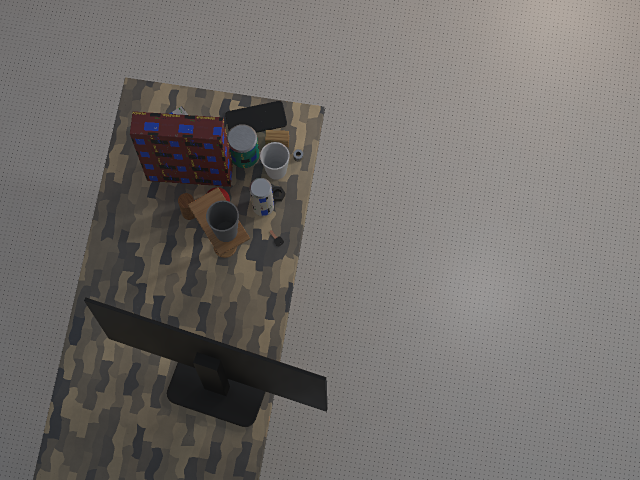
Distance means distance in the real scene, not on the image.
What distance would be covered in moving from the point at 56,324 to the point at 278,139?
97.6 cm

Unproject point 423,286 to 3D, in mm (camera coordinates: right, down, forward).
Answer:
(298, 134, 3914)

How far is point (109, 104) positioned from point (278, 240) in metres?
1.04

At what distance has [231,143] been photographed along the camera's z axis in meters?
3.28

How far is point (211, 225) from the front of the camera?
10.021 feet

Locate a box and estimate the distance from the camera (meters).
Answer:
(182, 148), 3.139 meters

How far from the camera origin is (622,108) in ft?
13.39

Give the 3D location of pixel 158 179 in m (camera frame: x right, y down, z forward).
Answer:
(-0.397, -0.149, 3.348)

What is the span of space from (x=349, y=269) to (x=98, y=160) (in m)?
0.82

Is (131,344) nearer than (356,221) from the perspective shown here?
Yes

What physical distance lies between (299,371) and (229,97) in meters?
0.92

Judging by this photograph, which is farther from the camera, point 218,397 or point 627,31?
point 627,31

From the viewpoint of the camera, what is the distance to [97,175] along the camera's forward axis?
4033mm

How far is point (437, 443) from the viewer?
3771 mm

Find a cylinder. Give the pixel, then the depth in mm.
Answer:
(185, 207), 3250 mm

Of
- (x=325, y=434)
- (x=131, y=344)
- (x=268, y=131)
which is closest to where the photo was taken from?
(x=131, y=344)

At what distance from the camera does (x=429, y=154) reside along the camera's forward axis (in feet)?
13.26

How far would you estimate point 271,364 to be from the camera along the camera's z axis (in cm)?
280.9

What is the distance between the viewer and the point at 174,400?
3.18 metres
